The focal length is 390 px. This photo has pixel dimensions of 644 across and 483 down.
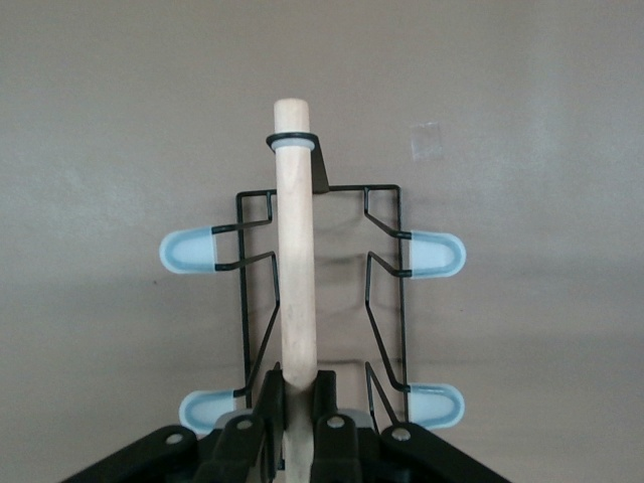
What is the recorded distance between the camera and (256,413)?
0.415 ft

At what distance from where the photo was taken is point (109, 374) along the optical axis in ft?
1.08

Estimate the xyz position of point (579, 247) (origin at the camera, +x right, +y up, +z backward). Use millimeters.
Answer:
(204, -1, -311)

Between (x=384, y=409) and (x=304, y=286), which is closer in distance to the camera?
(x=304, y=286)

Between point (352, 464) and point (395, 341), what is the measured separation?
0.23 metres

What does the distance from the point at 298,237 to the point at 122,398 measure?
279 mm

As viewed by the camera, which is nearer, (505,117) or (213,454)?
(213,454)

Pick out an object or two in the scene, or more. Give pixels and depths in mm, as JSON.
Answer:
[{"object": "wooden rod", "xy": [295, 242], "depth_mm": 147}]

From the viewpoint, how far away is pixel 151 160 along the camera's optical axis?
0.32m

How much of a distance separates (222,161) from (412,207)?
15.9 centimetres

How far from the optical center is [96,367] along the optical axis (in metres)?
0.33

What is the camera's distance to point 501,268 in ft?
1.03

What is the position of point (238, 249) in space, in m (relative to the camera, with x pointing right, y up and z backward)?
(-0.071, -0.003, -0.321)

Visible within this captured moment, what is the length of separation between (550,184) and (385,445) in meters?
0.28

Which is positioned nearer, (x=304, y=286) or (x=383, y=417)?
(x=304, y=286)

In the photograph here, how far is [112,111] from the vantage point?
1.059 feet

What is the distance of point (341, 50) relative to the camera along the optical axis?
0.31m

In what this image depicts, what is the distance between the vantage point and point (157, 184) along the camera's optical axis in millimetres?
323
